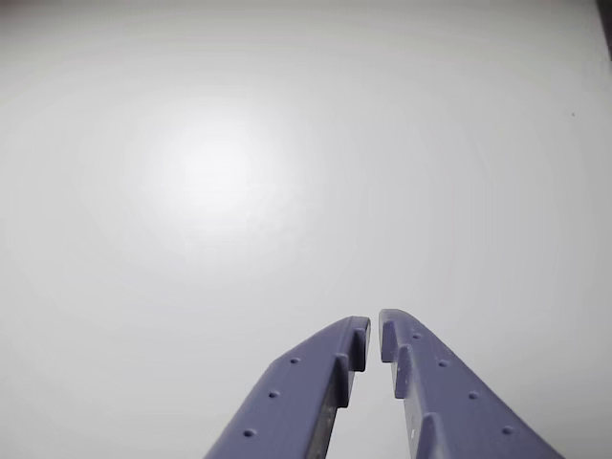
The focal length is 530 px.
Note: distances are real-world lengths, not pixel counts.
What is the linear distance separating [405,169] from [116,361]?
0.22 metres

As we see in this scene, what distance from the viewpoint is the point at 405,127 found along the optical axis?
0.31 meters

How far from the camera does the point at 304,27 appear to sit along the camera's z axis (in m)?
0.32

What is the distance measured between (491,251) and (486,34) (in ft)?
0.47

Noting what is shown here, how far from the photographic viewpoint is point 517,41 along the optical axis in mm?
320

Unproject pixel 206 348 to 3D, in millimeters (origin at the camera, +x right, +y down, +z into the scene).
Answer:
(-82, 72, 295)

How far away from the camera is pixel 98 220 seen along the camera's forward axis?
0.30 metres

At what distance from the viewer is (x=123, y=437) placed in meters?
0.29

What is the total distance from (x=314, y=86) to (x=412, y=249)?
0.377ft

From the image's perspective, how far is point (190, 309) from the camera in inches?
11.71

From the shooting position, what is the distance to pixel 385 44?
0.32 metres

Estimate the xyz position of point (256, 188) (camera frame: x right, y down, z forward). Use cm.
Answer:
(-5.1, -2.2, 30.5)

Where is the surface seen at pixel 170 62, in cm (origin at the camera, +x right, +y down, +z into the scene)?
(-11.4, -10.8, 31.3)

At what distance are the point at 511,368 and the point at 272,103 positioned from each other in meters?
0.22

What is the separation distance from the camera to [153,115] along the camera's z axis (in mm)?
309

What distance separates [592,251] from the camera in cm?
30.4

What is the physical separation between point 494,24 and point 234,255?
0.23 m

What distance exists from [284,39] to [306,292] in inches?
6.24
